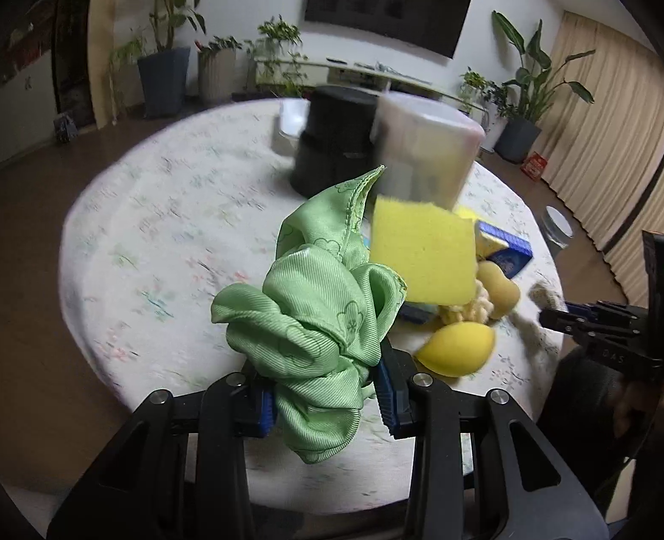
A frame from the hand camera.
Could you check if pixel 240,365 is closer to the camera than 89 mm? no
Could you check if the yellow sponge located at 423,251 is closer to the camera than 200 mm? yes
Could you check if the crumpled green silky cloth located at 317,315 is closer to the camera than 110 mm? yes
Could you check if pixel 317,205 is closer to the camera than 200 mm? yes
